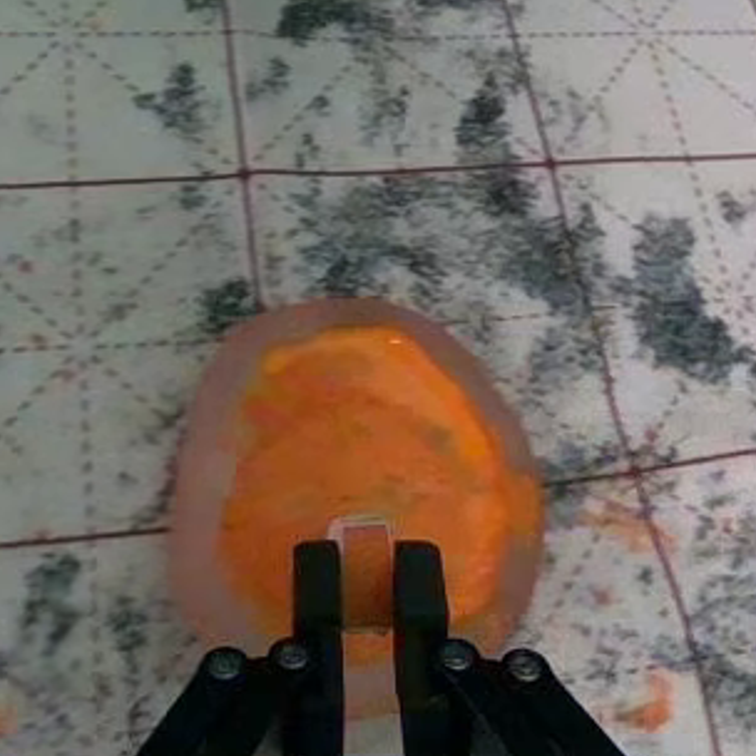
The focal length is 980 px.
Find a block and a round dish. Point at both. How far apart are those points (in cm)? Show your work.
Block: at (364, 578), depth ≈ 15.2 cm
Round dish: at (202, 506), depth ≈ 23.6 cm
Offset in the image plane ≈ 3.6 cm
Depth offset = 23.6 - 15.2 = 8.4 cm
Straight-line distance = √(offset in the image plane² + depth offset²) = √(3.6² + 8.4²) = 9.1 cm
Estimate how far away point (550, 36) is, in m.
0.33
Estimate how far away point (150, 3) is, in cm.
31.0
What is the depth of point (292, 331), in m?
0.26
